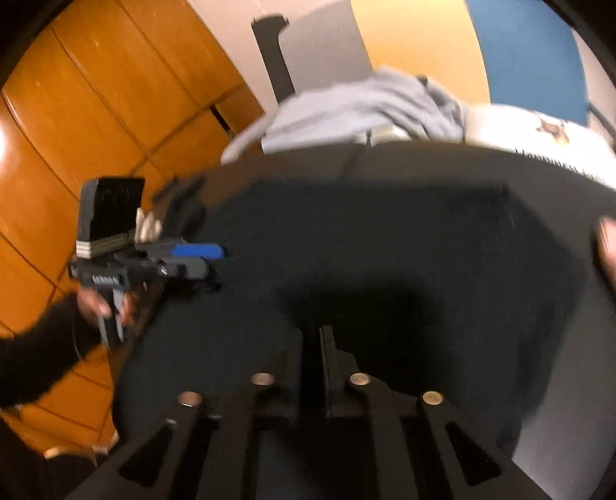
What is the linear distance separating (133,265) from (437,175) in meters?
0.32

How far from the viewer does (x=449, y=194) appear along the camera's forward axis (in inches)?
7.33

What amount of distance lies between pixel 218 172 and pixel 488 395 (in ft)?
2.21

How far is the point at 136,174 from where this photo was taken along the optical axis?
0.83 metres

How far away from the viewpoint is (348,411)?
0.225 ft

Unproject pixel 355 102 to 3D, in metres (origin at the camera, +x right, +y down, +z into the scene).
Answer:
(0.133, -0.468, 0.539)

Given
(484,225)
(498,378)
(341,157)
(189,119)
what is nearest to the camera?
(498,378)

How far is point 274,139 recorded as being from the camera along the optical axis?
2.256 feet

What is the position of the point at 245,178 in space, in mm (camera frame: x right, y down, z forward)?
(-125, -183, 443)

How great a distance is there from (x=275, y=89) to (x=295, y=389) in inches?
47.72

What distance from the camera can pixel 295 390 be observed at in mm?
78

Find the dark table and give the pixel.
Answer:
(558, 454)

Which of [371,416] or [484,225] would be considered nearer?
[371,416]

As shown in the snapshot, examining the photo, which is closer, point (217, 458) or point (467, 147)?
point (217, 458)

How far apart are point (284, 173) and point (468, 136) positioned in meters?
0.46

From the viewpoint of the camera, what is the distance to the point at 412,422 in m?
0.07

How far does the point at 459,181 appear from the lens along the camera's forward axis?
0.20m

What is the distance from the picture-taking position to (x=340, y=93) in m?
0.59
